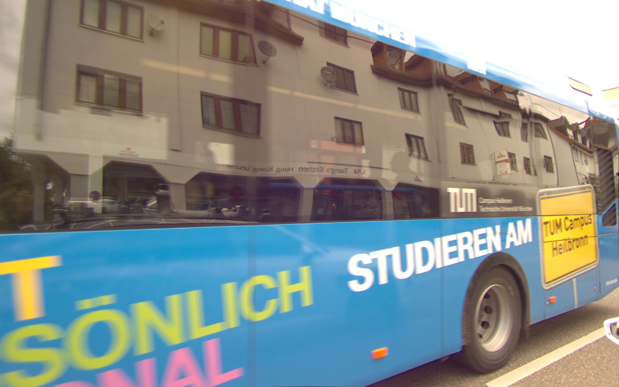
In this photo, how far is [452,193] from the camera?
310 centimetres

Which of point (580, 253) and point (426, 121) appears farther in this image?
point (426, 121)

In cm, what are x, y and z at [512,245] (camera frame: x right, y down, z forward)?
(196, 46, 310)

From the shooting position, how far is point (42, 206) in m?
1.22

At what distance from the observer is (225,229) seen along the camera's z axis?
326 cm

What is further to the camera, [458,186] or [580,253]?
[580,253]

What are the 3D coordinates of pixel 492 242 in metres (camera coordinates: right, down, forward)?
(1.65, 0.41, 2.91)

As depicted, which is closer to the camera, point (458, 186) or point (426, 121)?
point (458, 186)

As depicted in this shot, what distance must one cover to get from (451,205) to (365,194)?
5.97ft

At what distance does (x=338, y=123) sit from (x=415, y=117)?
11.9 feet

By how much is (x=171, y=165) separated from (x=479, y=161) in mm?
2589

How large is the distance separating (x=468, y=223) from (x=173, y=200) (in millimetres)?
2392

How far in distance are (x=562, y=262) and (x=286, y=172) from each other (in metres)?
3.35

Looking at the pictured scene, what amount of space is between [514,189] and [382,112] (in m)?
2.16

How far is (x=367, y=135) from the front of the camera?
5147 mm

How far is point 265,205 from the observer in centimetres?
258

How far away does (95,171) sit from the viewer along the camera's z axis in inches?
56.8

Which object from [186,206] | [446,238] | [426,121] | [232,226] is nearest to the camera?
[186,206]

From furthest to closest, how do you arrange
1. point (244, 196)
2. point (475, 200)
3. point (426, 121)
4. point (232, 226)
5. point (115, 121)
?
point (426, 121), point (244, 196), point (232, 226), point (475, 200), point (115, 121)

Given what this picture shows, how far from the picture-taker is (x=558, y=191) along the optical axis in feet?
11.8

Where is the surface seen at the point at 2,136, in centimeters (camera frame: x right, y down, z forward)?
(-120, -22, 122)

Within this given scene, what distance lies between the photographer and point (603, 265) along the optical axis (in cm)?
430

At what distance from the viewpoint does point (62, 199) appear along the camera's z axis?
1.20 metres
